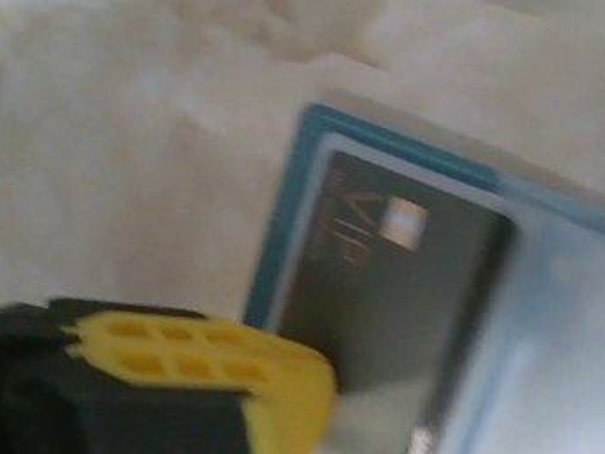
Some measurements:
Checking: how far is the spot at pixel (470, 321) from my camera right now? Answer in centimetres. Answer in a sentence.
Looking through the camera, the spot at pixel (470, 321) is about 16.5 cm away.
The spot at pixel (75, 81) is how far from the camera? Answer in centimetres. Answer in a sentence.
Seen from the camera, the spot at pixel (75, 81) lies at a depth of 25.8 cm.
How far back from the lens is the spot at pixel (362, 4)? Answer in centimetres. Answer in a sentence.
The image puts the spot at pixel (362, 4) at a depth of 19.7 cm.
